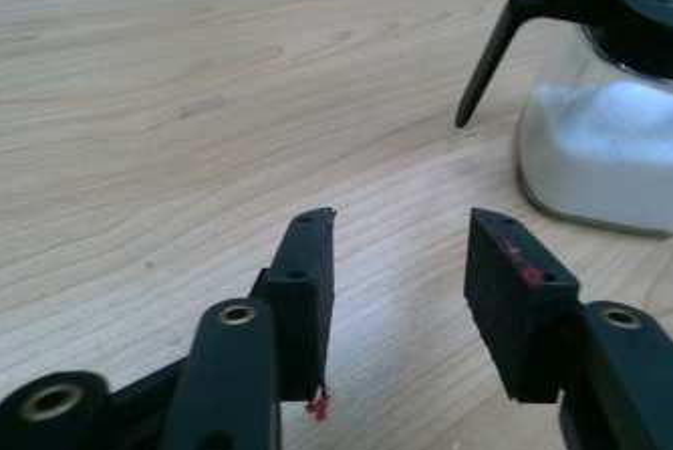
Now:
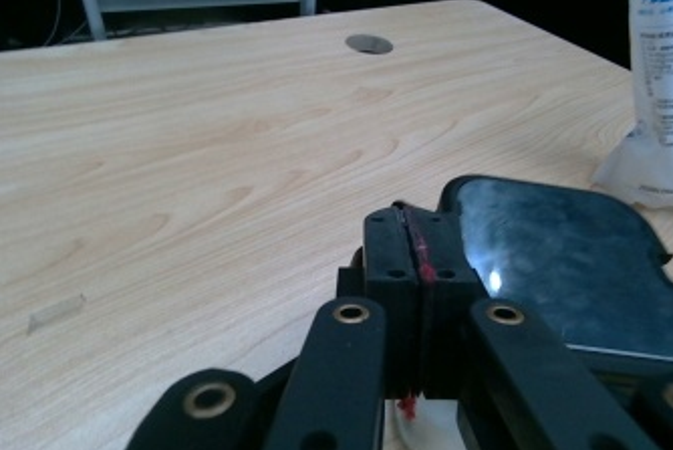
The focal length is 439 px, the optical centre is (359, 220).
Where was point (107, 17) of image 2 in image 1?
out of view
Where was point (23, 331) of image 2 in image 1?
[178, 116]
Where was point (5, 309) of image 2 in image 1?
[157, 101]
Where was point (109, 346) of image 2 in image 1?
[255, 129]
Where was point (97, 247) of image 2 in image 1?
[225, 65]
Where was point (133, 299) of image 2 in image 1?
[267, 101]
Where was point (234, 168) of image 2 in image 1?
[333, 18]
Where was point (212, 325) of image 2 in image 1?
[342, 122]
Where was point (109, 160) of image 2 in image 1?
[217, 7]
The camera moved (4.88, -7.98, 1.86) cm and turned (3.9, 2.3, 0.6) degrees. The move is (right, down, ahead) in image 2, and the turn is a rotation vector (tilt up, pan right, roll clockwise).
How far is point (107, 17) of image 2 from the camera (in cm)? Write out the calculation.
Match in image 1: out of view, so can't triangulate
Estimated depth ≈ 137.5 cm
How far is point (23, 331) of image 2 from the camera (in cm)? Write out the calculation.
Match in image 1: (178, 116)
Lens distortion: small
Without the rotation = (178, 116) rotated by (-3.9, -2.3, -0.6) degrees = (159, 148)
Shift in y = 148 − 331 = -183 px
Pixels from centre = 148 − 220 = -72 px
Depth = (focal length × move down − pixels from centre × move ahead) ÷ shift = (439 × (-7.98) − (-72) × 1.86) ÷ (-183) = (-3503.22 − (-133.92)) ÷ (-183) = -3369.3 ÷ (-183) = 18.4 cm
